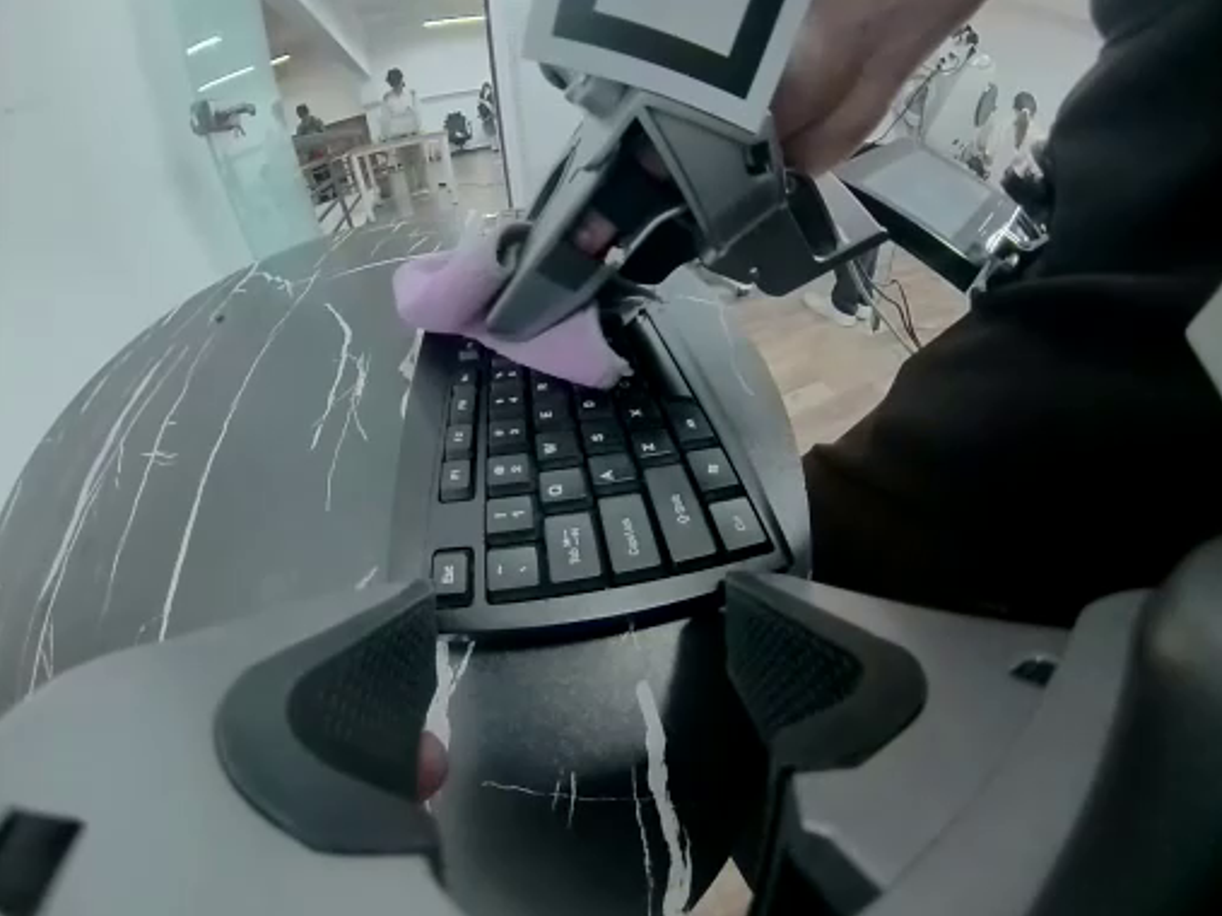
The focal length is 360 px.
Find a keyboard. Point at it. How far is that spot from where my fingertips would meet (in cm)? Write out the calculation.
Where the fingertips would meet: pixel (613, 575), depth ≈ 11.0 cm
Keyboard: pixel (574, 507), depth ≈ 12.4 cm
Forward = object depth − fingertip depth = 12.4 − 11.0 = 1.4 cm
Right of the fingertips ≈ -1.3 cm
Down from the fingertips ≈ -1.9 cm
Straight-line distance = √(forward² + right² + down²) = √(1.4² + (-1.3)² + (-1.9)²) = 2.7 cm
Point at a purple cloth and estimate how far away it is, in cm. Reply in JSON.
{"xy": [444, 292], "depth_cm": 15.7}
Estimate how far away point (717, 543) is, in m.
0.114
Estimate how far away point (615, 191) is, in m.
0.109
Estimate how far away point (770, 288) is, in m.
0.143
